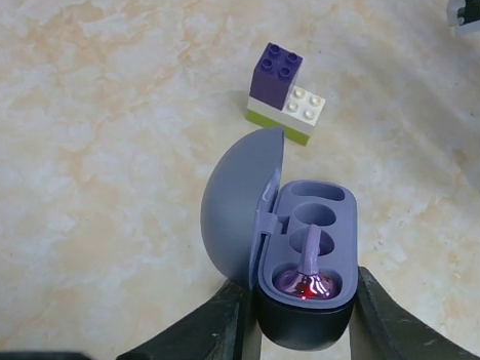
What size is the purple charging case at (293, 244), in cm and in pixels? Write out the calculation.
Physical size ≈ 6.2 cm
Edges: (226, 151), (348, 319)
Apparent size = √((348 − 226)² + (319 − 151)²) = 208 px
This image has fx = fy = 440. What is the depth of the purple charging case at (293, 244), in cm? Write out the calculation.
Distance from the camera = focal length × physical size / apparent size = 440 × 6.2 / 208 = 13.1 cm
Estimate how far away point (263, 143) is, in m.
0.138
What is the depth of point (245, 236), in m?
0.121
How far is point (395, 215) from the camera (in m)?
0.427
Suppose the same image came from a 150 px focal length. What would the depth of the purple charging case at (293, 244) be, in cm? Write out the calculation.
Distance from the camera = focal length × physical size / apparent size = 150 × 6.2 / 208 = 4.5 cm
